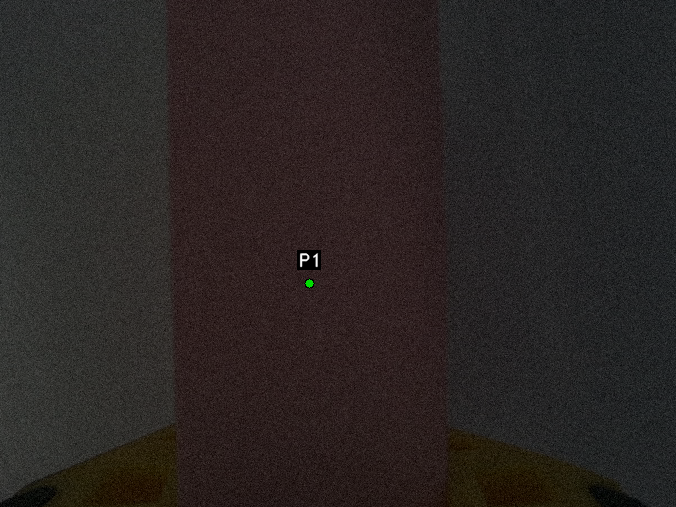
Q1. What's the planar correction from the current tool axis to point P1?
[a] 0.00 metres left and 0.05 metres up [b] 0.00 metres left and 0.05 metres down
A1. a

